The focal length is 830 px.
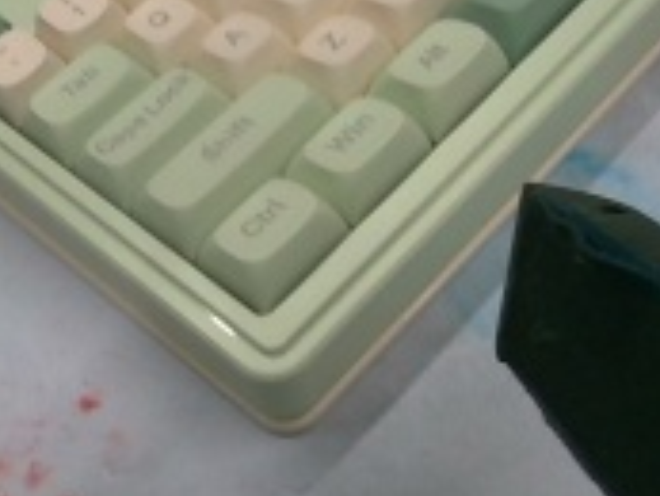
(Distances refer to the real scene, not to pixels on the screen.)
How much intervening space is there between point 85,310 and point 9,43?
0.203ft

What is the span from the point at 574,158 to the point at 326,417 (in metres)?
0.07

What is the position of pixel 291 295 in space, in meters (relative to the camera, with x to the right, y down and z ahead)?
(-0.007, 0.008, 0.144)

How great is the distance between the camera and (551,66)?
0.17m

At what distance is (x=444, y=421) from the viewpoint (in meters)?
0.15

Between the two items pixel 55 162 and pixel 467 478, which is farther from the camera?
pixel 55 162

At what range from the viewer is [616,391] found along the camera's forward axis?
0.10 metres

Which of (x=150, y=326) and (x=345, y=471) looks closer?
(x=345, y=471)

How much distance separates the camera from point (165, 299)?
5.83 inches

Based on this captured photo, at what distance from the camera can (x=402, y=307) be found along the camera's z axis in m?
0.16

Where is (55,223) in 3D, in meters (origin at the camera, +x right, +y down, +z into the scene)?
(-0.057, -0.005, 0.167)

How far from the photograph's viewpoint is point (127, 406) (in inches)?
6.33

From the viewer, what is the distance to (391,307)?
0.15 m

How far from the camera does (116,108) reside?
0.17m

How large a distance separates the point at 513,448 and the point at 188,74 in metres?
0.09

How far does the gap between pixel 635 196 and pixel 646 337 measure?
8.8 cm

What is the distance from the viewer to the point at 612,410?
0.10 m

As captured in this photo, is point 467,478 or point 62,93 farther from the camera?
point 62,93

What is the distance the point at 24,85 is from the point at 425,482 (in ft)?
0.38

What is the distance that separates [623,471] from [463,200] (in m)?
0.07

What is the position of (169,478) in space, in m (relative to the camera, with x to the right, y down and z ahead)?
(-0.030, 0.043, 0.151)
